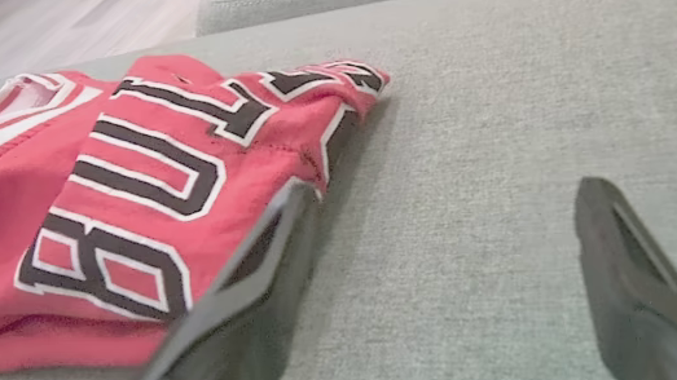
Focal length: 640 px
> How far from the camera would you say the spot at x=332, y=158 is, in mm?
240 millimeters
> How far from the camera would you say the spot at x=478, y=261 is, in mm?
184 millimeters
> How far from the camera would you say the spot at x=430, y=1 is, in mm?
355 millimeters
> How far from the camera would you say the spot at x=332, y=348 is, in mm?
182 millimeters
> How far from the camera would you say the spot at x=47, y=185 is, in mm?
214 millimeters
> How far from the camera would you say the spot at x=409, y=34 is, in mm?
322 millimeters
